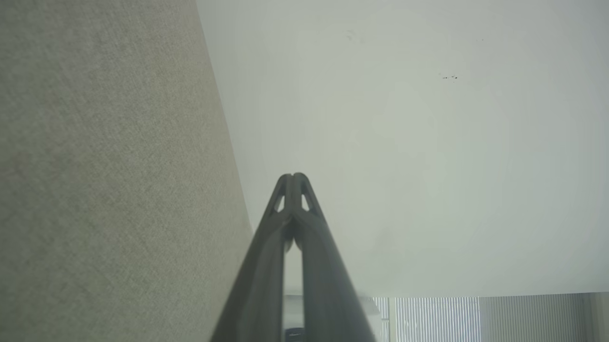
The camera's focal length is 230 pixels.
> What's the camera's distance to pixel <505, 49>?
Maybe 47.2 cm.
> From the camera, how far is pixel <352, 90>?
I'd say 52.8 cm.
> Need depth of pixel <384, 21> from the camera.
Estimated at 46.3 cm.
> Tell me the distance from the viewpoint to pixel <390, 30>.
About 47.1 cm.
